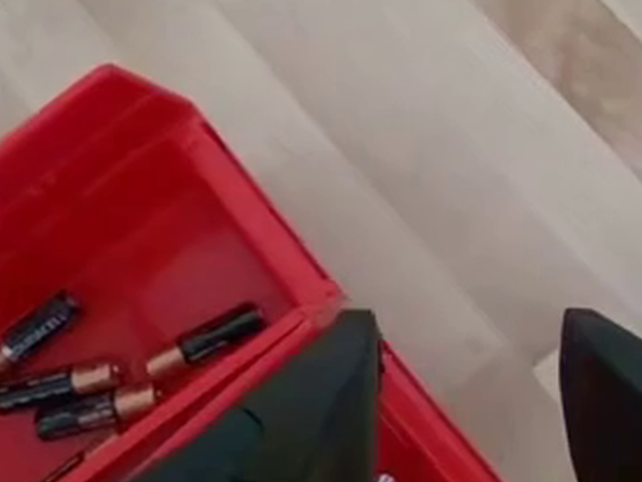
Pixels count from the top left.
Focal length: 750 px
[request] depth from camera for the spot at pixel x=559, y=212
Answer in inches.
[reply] 12.7 inches or so.
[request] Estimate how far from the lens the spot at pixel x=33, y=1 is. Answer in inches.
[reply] Maybe 14.4 inches.
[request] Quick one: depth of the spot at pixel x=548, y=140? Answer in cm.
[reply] Its depth is about 32.9 centimetres.
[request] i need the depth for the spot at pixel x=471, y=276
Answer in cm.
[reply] About 32.1 centimetres.
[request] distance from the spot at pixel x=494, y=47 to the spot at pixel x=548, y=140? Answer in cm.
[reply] About 5.0 centimetres.
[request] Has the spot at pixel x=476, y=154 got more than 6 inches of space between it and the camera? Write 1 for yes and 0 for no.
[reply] 1
